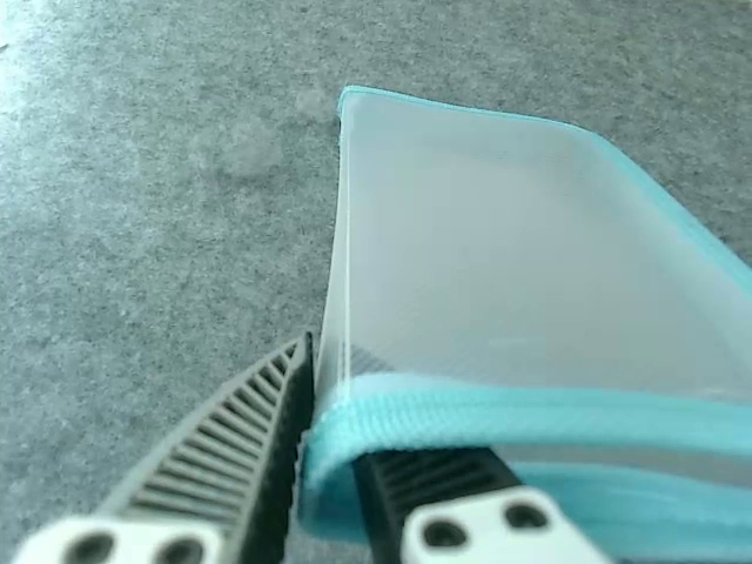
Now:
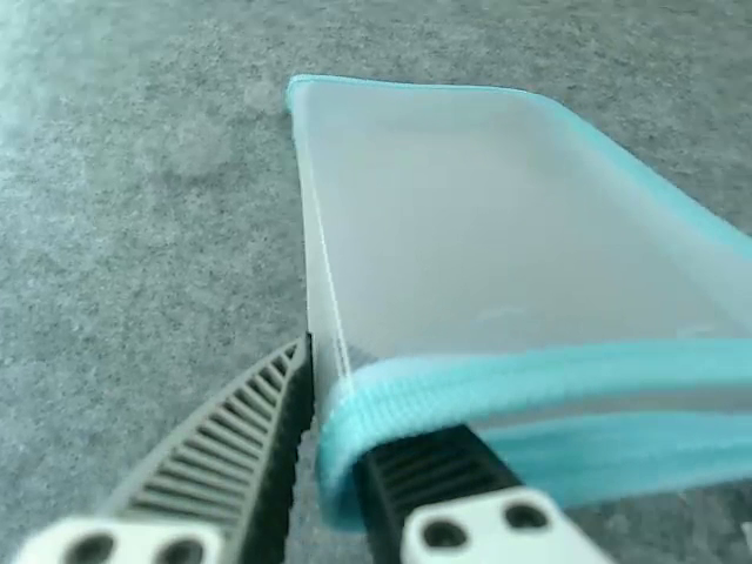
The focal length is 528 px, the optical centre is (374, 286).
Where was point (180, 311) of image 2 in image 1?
[224, 306]
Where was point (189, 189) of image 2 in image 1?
[239, 188]
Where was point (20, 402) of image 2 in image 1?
[65, 379]
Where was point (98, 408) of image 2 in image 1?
[139, 392]
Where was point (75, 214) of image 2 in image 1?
[128, 203]
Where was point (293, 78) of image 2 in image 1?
[345, 88]
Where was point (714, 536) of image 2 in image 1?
out of view
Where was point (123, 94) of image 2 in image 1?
[178, 92]
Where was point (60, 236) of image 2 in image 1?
[112, 223]
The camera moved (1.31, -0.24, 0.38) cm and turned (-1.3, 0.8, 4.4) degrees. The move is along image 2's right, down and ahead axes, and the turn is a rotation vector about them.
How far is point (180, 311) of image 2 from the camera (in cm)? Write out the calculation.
In image 1: (224, 306)
Lens distortion: small
Corrected for the turn = (224, 306) rotated by (1.3, -0.8, -4.4) degrees = (218, 306)
Parallax in x = 218 - 180 = 38 px
Pixels from centre = 218 - 374 = -156 px
Depth = (focal length * move right - pixels from centre * move ahead) / parallax = (528 * 1.31 - (-156) * 0.38) / 38 = (691.68 - (-59.28)) / 38 = 750.96 / 38 = 19.8 cm
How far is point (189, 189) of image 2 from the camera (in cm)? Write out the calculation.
In image 1: (239, 188)
Lens distortion: small
Corrected for the turn = (239, 188) rotated by (1.3, -0.8, -4.4) degrees = (223, 186)
Parallax in x = 223 - 189 = 34 px
Pixels from centre = 223 - 374 = -151 px
Depth = (focal length * move right - pixels from centre * move ahead) / parallax = (528 * 1.31 - (-151) * 0.38) / 34 = (691.68 - (-57.38)) / 34 = 749.06 / 34 = 22.0 cm
